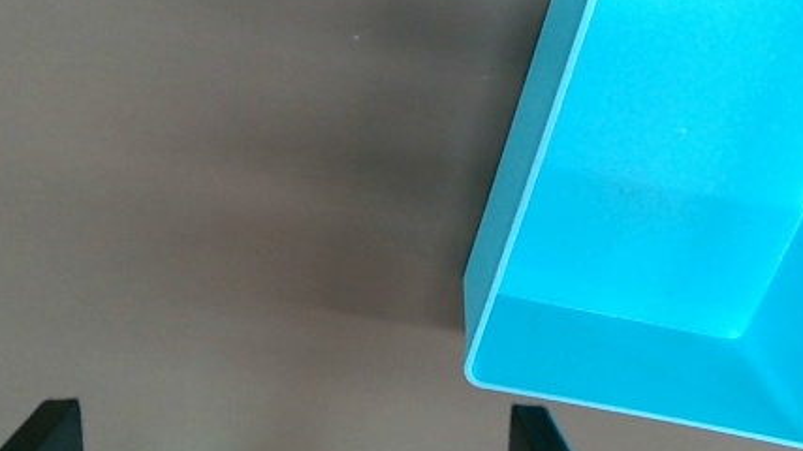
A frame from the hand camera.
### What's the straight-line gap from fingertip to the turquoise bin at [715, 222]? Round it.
17 in.

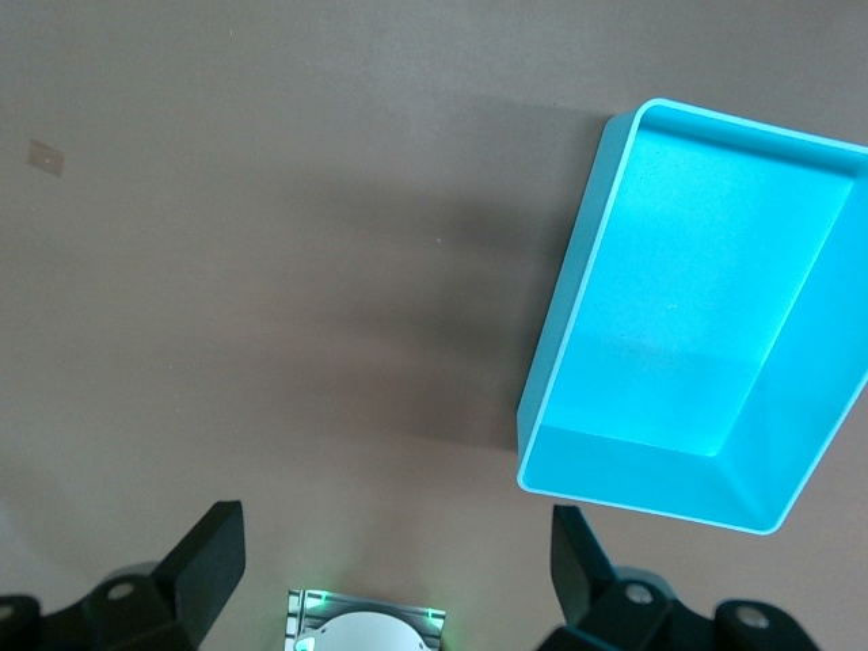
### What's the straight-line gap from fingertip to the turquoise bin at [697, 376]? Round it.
17 in.

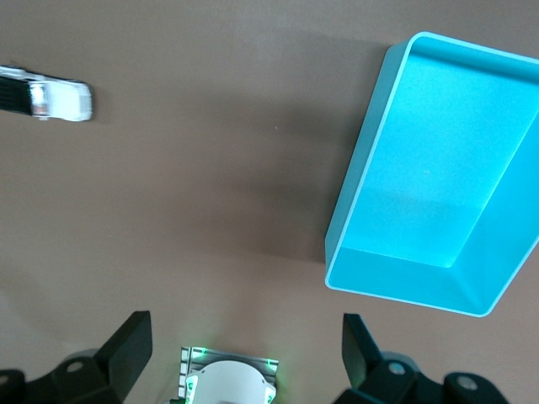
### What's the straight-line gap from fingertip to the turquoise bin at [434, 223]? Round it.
17 in.

